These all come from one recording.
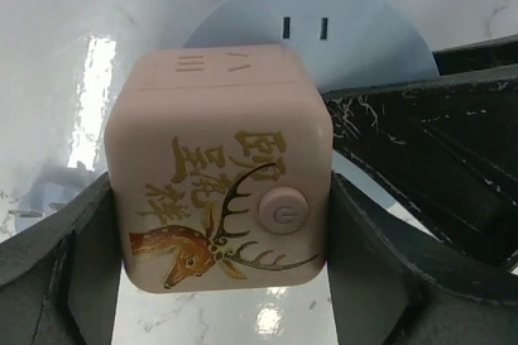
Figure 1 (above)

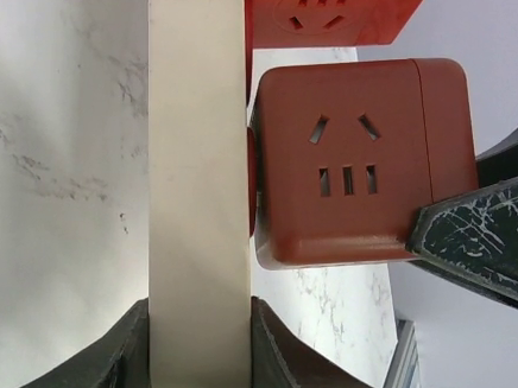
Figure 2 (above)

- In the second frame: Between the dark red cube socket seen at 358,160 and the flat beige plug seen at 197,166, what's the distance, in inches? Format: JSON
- {"result_in": 1.7}
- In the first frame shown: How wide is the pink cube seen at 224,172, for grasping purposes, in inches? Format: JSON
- {"result_in": 2.2}
